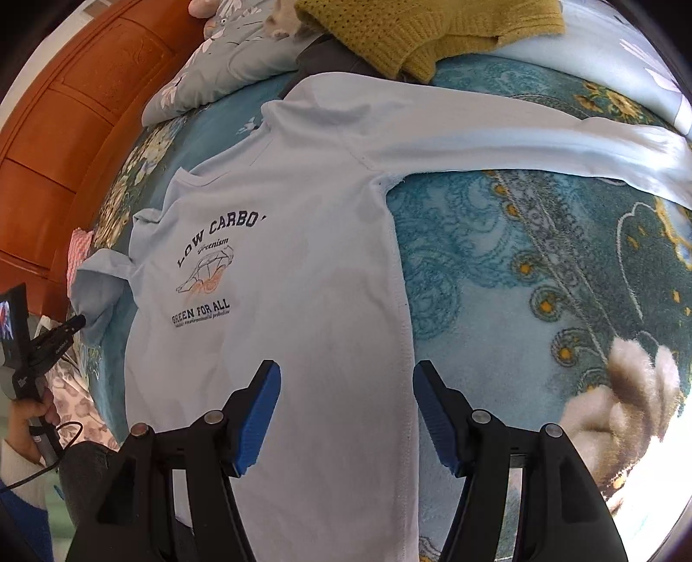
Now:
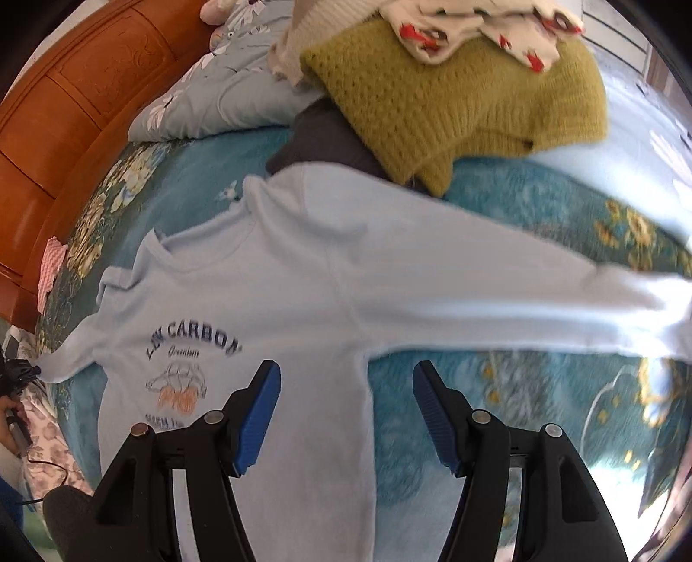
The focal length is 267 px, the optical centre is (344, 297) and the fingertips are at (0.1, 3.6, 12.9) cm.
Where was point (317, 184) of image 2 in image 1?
[323, 86]
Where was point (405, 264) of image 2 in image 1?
[406, 122]
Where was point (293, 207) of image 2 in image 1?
[307, 106]
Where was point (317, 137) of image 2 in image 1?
[318, 58]
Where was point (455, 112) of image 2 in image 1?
[423, 20]
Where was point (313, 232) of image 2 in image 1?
[325, 121]
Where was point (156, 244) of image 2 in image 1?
[184, 174]
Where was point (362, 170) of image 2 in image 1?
[359, 73]
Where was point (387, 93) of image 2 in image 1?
[367, 16]
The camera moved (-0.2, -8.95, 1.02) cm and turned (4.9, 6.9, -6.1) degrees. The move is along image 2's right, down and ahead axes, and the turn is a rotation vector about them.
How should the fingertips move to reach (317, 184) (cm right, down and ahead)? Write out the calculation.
Same point in image 1: (323, 86)
Lens distortion: too large to triangulate
Estimated depth ≈ 17.7 cm
Right of the camera ≈ -2.0 cm
Down from the camera ≈ -8.1 cm
Offset = (right, down, depth) - fingertips = (-2.0, -8.1, 17.7) - (0.1, 3.6, 12.9) = (-2.1, -11.7, 4.8) cm
Between the fingers? no
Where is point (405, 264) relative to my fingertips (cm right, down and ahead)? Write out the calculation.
Same point in image 1: (406, 122)
Lens distortion: too large to triangulate
Estimated depth ≈ 16.9 cm
Right of the camera = (x - centre x) × depth / focal length = (405 - 344) × 16.9 / 267 = 3.9 cm
Down from the camera = (y - centre y) × depth / focal length = (264 - 297) × 16.9 / 267 = -2.1 cm
Offset = (right, down, depth) - fingertips = (3.9, -2.1, 16.9) - (0.1, 3.6, 12.9) = (3.8, -5.7, 4.0) cm
Between the fingers? no
